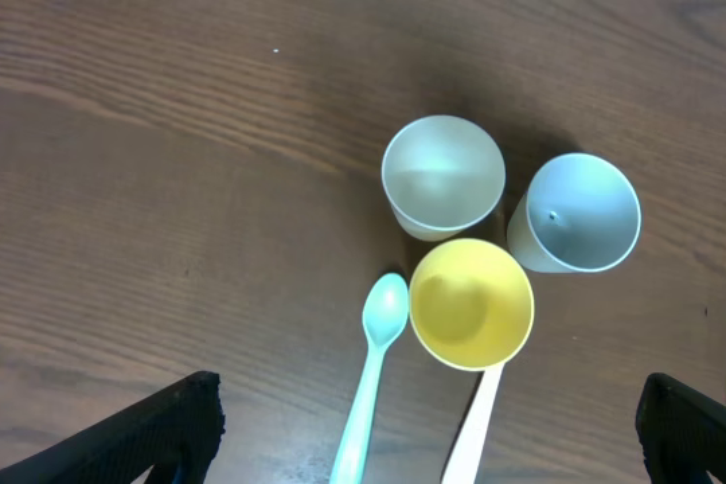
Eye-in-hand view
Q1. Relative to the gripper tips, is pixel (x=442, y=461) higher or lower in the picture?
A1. lower

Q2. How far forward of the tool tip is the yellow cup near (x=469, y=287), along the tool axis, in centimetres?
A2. approximately 21.5 cm

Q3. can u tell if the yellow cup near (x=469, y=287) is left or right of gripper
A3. right

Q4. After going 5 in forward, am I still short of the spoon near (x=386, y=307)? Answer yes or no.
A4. yes

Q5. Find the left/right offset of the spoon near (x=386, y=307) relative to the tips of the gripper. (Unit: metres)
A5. 0.027 m to the left

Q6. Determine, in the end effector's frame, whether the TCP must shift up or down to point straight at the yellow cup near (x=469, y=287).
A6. down

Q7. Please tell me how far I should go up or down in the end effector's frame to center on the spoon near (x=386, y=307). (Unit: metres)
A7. 0.115 m down

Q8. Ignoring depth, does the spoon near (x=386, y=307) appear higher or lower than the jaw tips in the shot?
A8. higher

